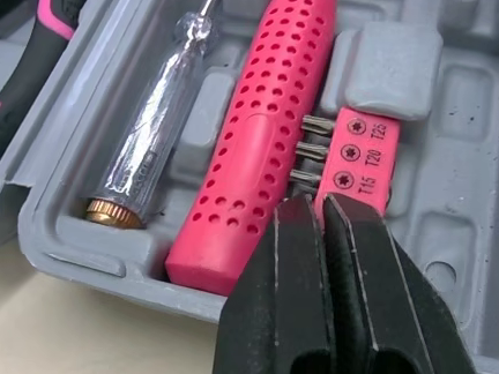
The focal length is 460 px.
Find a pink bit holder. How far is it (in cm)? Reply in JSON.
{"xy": [359, 161], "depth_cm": 10.7}
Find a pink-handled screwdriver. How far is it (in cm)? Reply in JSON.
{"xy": [265, 161], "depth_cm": 10.7}
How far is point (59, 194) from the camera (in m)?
0.106
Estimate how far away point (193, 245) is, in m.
0.096
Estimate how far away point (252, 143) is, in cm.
10.8
